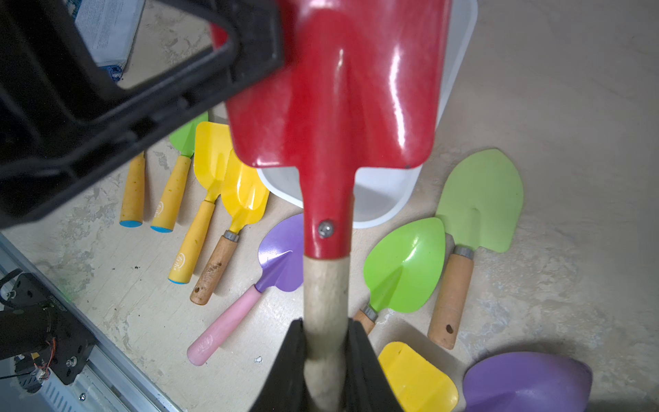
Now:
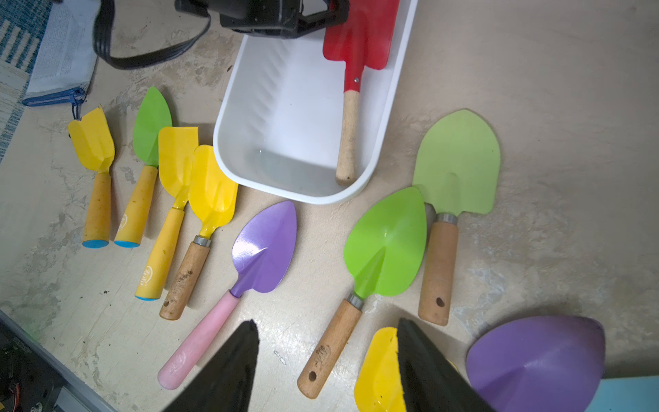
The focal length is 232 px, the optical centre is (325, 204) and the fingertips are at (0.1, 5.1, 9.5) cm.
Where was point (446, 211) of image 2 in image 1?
[464, 244]
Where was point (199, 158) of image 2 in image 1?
[234, 158]
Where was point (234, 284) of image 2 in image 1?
[259, 279]
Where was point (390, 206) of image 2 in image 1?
[413, 232]
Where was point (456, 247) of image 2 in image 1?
[469, 279]
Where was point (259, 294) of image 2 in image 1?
[281, 292]
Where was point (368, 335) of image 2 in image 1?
[378, 344]
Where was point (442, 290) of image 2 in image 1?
[453, 318]
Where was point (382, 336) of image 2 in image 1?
[392, 348]
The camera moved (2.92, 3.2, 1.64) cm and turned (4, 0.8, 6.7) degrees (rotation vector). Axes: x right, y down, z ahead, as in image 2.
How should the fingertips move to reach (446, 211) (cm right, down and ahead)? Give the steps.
In image 1: (464, 244)
Lens distortion: small, but non-square pixels can throw off triangulation
Estimated depth ≈ 22.5 cm
Right of the camera = (x − centre x) × depth ÷ focal length = (446 − 325) × 22.5 ÷ 232 = 11.7 cm
Down from the camera = (y − centre y) × depth ÷ focal length = (211 − 204) × 22.5 ÷ 232 = 0.7 cm
From the fingertips = (right, down, depth) − fingertips = (11.7, 0.7, 22.5) − (0.1, 5.1, 9.5) = (11.6, -4.4, 13.0) cm
Between the fingers? no
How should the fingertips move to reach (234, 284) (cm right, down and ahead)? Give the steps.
In image 1: (259, 279)
Lens distortion: small
Corrected for the turn = (259, 279) rotated by (-4, -0.8, -6.7) degrees = (264, 305)
Disparity in x = 264 − 234 = 30 px
Pixels from centre = 264 − 325 = -61 px
Depth = (focal length × move right − pixels from centre × move ahead) ÷ disparity = (232 × 2.92 − (-61) × 1.64) ÷ 30 = (677.44 − (-100.04)) ÷ 30 = 777.48 ÷ 30 = 25.9 cm
Right of the camera ≈ -10.1 cm
Down from the camera ≈ 8.3 cm
From the fingertips = (right, down, depth) − fingertips = (-10.1, 8.3, 25.9) − (0.1, 5.1, 9.5) = (-10.2, 3.2, 16.4) cm
Between the fingers? no
